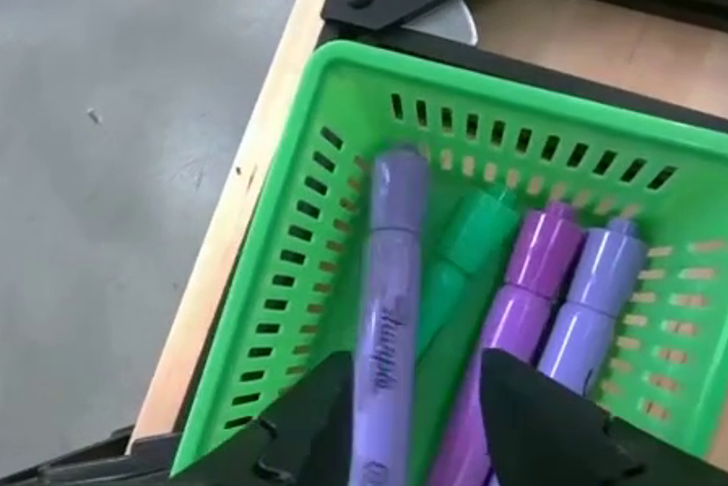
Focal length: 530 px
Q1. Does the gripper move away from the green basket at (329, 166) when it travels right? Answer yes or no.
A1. Yes

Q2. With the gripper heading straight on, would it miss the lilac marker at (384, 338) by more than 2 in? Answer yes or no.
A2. No

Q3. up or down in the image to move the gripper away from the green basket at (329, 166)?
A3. down

